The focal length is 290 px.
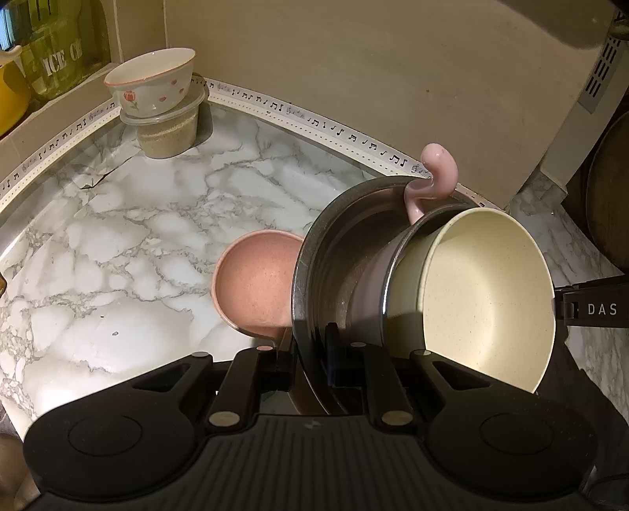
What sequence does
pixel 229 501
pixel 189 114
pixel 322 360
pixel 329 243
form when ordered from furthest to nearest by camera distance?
pixel 189 114
pixel 329 243
pixel 322 360
pixel 229 501

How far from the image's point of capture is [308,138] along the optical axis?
297mm

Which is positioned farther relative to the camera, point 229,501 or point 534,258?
point 534,258

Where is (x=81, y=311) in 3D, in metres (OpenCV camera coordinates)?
(-0.214, 0.048, 0.210)

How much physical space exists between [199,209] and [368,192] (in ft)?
0.634

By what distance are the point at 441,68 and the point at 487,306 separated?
19.0 cm

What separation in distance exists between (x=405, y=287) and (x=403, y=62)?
203mm

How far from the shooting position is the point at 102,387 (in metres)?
0.179

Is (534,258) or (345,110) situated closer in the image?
(534,258)

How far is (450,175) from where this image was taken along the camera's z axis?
0.468 feet

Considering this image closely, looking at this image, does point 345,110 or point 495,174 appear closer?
point 495,174

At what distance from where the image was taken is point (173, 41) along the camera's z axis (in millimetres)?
294

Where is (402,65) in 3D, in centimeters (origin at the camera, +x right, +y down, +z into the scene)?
(7.8, -16.8, 20.3)

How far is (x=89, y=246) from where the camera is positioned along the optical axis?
24.8 centimetres

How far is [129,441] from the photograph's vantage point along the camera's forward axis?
0.044 m

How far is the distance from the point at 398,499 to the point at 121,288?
27.2cm

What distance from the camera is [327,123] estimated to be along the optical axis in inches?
11.49

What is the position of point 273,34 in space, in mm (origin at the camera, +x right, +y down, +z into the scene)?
(-39, -234, 237)

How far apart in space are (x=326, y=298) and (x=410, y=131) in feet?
0.625

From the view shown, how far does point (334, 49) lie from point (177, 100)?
0.183m

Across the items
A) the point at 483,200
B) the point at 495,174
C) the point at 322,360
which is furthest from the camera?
the point at 483,200

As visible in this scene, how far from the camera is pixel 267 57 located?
0.263m

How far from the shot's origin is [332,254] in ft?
0.534
